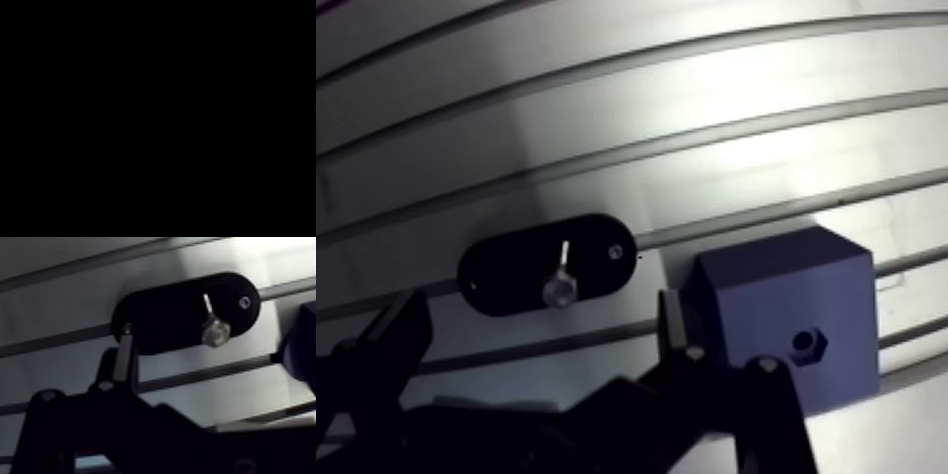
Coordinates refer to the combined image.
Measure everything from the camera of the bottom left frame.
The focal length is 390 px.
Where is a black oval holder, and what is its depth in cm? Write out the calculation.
Pixel: (162, 322)
Edges: (112, 332), (260, 300)
Span in the image = √((260 - 112)² + (332 - 300)²) = 151 px
True span ≈ 10.4 cm
Depth = focal length × true span / span in the image = 390 × 10.4 / 151 = 26.9 cm
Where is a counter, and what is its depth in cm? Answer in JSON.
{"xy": [40, 239], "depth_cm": 26.3}
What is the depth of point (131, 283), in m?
0.269
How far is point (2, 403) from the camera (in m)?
0.293
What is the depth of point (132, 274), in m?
0.267
